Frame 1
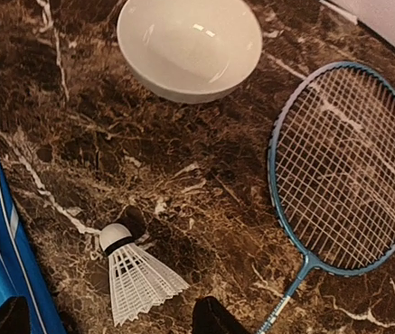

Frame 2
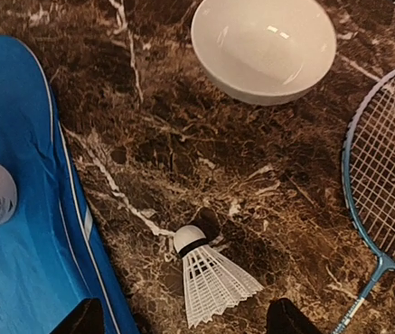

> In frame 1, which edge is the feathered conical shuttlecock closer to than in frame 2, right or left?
left
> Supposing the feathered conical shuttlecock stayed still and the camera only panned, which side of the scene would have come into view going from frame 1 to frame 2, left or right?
left
